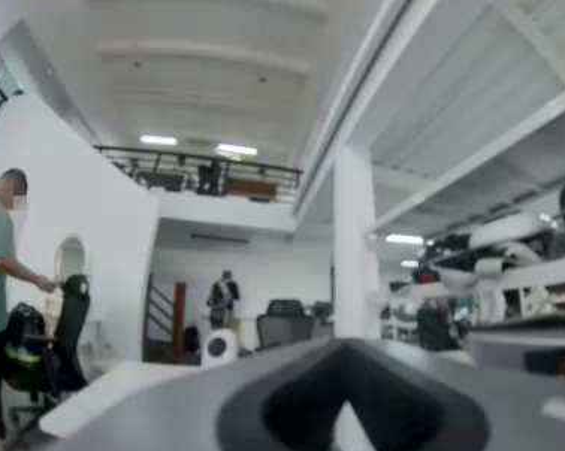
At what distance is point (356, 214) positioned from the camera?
153.7 centimetres

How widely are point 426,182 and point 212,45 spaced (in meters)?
5.279

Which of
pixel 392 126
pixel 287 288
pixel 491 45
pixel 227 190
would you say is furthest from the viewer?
pixel 287 288

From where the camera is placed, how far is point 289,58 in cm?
457.8

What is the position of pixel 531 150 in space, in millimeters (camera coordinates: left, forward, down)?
(-788, 430, -263)

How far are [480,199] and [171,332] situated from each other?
159.58 inches

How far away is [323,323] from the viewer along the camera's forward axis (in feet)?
14.516

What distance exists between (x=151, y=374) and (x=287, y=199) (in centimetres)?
387.4

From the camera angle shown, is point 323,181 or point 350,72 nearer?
point 350,72

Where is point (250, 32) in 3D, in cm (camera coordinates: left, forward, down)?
(90.4, 404.8, -407.4)

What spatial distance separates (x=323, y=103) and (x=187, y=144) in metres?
4.532

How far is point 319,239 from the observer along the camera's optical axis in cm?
494.4

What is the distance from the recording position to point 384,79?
1.110 m

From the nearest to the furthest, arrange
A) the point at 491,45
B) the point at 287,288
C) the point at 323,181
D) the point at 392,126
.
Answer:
the point at 491,45
the point at 392,126
the point at 323,181
the point at 287,288

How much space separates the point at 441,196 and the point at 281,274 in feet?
13.990

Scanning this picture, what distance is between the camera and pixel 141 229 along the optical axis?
2276mm

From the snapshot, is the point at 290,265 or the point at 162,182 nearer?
the point at 162,182

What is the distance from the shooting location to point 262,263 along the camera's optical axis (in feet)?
15.984

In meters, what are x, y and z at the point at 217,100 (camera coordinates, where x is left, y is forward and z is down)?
(1.812, 5.599, -3.223)

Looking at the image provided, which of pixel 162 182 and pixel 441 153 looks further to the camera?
pixel 162 182

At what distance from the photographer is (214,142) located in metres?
6.902

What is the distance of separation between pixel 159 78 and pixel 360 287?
6.532 meters

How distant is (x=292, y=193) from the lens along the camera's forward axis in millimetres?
4393
